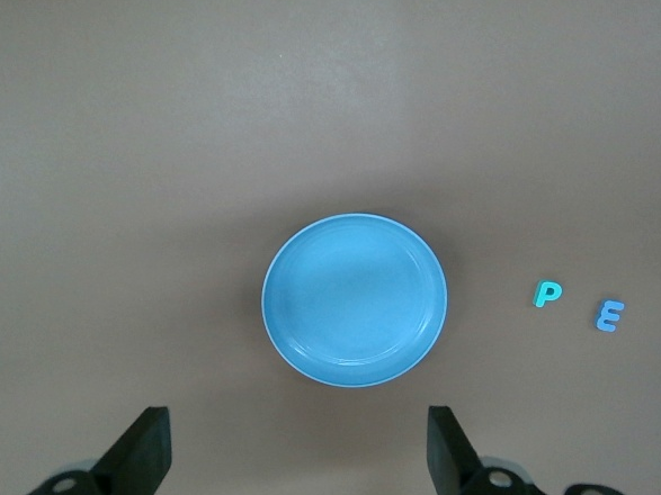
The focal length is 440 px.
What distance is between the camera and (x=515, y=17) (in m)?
0.426

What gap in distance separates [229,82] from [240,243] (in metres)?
0.165

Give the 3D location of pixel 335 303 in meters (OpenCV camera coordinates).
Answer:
(0.005, 0.062, 0.487)

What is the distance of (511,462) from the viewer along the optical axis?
0.545m

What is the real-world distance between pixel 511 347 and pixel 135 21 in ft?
1.742

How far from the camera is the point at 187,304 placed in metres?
0.487

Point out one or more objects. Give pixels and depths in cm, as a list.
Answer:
- blue plate [355,302]: 48.7 cm

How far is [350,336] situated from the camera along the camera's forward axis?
496mm

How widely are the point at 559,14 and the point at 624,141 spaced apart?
0.485ft

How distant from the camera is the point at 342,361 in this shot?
50.0 cm

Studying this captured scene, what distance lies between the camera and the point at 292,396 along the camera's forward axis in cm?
52.0

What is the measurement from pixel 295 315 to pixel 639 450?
47.6 cm

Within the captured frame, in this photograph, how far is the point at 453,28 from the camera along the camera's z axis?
16.81 inches

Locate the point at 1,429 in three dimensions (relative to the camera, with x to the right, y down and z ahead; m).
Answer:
(-0.397, 0.220, 0.518)

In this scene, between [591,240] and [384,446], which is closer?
[591,240]

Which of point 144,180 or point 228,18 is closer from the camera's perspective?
point 228,18

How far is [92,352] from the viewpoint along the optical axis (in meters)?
0.498

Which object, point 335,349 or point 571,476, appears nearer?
point 335,349
